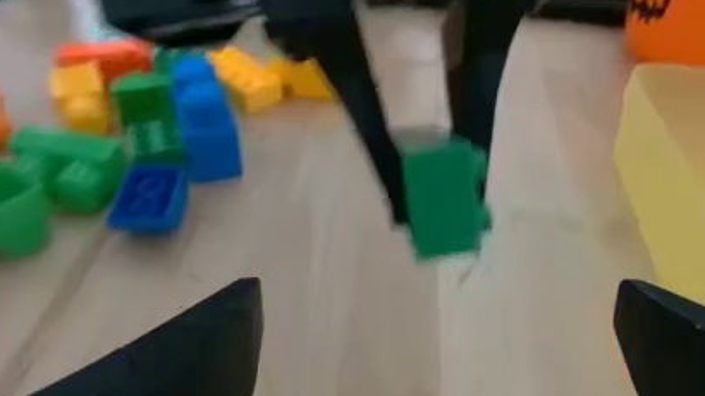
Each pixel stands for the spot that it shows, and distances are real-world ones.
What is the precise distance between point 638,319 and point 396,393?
173mm

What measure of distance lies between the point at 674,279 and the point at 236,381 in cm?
26.8

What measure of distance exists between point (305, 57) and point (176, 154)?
185 millimetres

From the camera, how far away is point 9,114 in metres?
0.403

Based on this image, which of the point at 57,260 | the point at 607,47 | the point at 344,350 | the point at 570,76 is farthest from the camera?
the point at 607,47

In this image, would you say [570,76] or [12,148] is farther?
[570,76]

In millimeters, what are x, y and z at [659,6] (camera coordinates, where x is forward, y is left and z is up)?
(450, -258, 161)

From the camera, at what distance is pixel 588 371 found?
0.849 ft

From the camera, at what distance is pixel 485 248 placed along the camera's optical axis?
1.046ft

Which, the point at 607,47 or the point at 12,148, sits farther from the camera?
the point at 607,47

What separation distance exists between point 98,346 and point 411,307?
0.151m

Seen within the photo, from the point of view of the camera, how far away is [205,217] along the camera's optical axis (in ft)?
1.085

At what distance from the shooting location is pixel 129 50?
41.3 centimetres

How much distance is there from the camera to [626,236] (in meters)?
0.327

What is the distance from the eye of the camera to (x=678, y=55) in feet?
1.516

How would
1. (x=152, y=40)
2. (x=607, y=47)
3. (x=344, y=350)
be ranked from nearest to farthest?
(x=152, y=40) → (x=344, y=350) → (x=607, y=47)

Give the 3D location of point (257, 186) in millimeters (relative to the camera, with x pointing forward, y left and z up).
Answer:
(353, 59, 7)

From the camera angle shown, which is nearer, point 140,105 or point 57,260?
point 57,260

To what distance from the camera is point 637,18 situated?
1.578ft

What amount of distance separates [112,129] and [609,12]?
1.546 feet

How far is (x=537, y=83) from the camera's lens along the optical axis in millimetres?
461

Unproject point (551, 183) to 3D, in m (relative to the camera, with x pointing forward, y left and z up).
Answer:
(0.363, -0.133, 0.010)

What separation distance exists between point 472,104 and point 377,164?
39 mm
